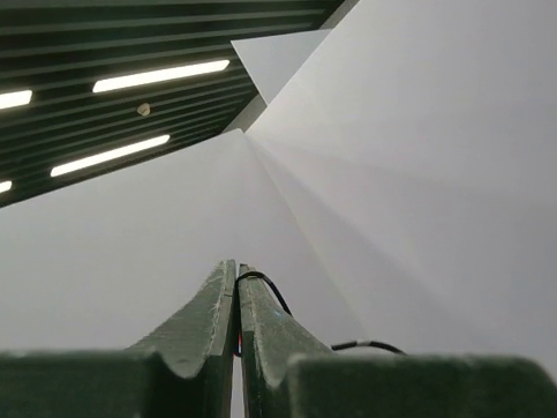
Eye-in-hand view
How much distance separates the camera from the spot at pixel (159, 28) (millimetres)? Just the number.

2586

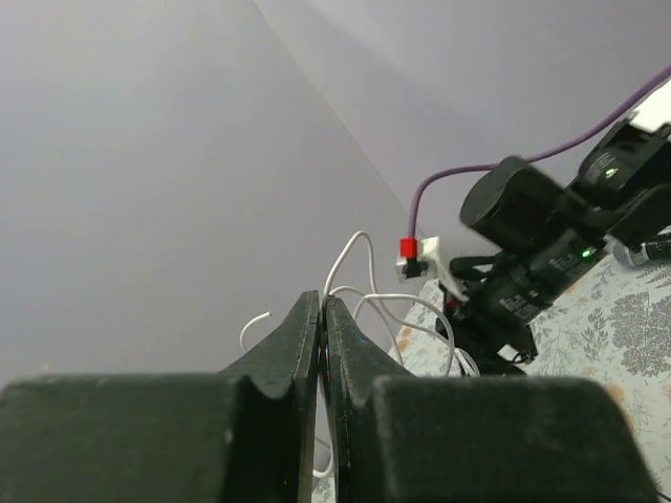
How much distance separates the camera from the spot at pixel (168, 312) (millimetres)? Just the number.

670

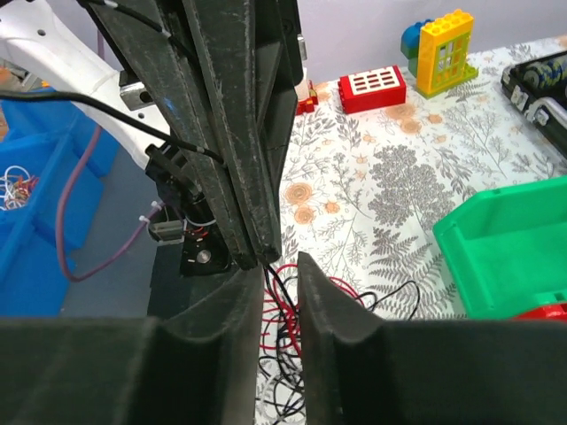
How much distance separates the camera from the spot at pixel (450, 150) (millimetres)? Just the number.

486

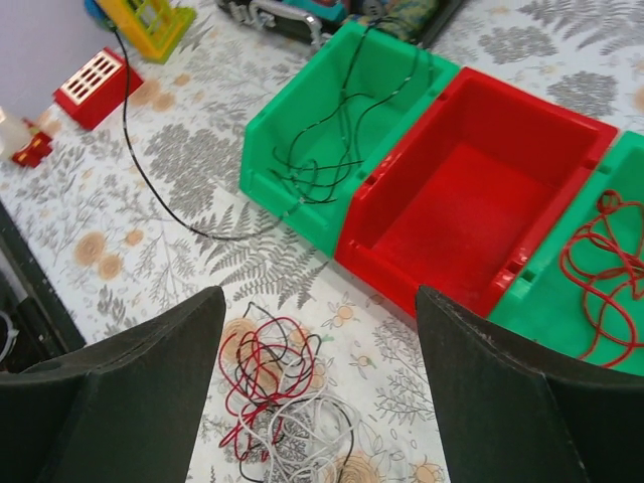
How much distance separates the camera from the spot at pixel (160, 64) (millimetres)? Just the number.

528

